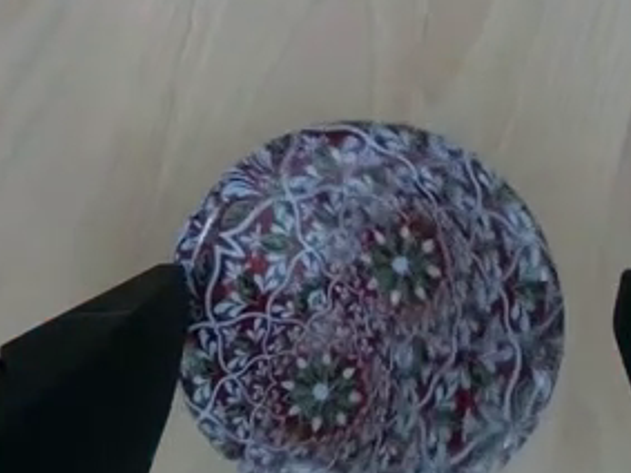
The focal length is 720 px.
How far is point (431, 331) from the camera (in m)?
0.103
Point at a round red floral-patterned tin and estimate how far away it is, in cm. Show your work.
Position in the image: (373, 355)
Endpoints: (190, 326), (563, 312)
Apparent span = √((563 - 190)² + (326 - 312)²) = 373 px
Physical span ≈ 5.5 cm
Distance = focal length × physical span / apparent span = 720 × 5.5 / 373 = 10.6 cm
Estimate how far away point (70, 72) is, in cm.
14.4
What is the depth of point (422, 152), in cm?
10.8
